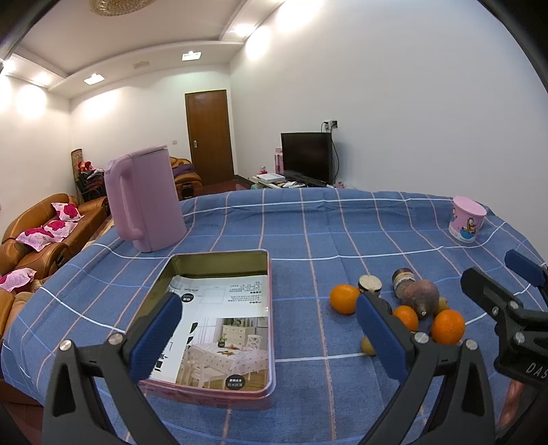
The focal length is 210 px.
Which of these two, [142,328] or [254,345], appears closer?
[142,328]

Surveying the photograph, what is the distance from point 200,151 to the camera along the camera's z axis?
3934 mm

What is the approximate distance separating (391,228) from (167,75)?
15.374 ft

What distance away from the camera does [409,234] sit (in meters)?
0.383

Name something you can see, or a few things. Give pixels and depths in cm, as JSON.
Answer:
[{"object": "tall pink kettle", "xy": [144, 202], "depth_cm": 36.1}, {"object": "pink metal tin", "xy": [219, 329], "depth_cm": 22.3}]

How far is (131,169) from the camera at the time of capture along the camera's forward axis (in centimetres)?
32.0

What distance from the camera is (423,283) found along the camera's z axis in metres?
0.193

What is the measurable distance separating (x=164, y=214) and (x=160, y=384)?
13.83 inches

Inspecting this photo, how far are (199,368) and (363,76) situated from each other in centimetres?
175.5

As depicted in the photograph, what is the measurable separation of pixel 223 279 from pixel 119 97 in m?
4.651

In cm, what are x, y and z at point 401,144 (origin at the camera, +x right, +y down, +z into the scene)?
(85.5, -57.5, 105.8)

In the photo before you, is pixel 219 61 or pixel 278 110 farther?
pixel 219 61

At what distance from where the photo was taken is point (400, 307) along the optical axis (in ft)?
0.636

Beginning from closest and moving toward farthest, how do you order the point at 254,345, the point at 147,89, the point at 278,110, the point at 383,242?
the point at 254,345, the point at 383,242, the point at 278,110, the point at 147,89

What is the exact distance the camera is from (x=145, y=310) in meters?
0.202

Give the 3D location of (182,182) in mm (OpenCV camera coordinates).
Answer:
(-1347, -816, 3035)

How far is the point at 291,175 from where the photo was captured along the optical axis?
212.7cm

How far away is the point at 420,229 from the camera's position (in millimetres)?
398
